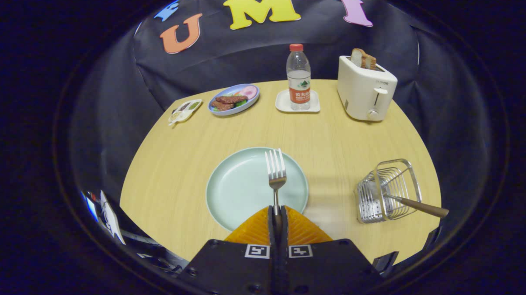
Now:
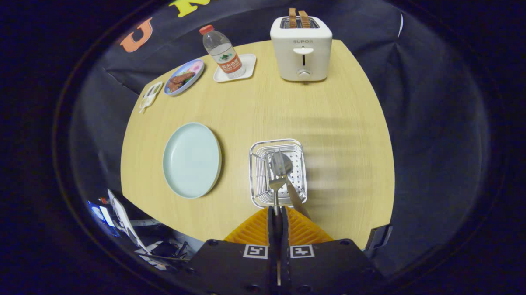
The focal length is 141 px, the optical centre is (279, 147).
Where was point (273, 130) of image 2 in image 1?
[353, 162]
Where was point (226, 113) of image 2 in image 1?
[300, 143]
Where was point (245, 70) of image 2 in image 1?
[310, 104]
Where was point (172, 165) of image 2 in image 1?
[218, 194]
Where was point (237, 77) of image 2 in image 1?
[303, 110]
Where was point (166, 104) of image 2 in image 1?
[209, 124]
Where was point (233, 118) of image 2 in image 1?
[310, 149]
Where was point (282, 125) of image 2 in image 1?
[361, 159]
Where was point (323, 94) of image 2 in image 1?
[383, 132]
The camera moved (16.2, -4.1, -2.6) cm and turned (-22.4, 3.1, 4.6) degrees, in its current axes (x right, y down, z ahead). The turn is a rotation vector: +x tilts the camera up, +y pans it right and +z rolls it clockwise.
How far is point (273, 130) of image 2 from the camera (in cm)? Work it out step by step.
Match in image 1: (353, 162)
Lens distortion: too large to triangulate
Estimated depth ~ 30.5 cm
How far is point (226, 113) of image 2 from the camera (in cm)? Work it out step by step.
Match in image 1: (300, 143)
Lens distortion: too large to triangulate
Estimated depth ~ 33.4 cm
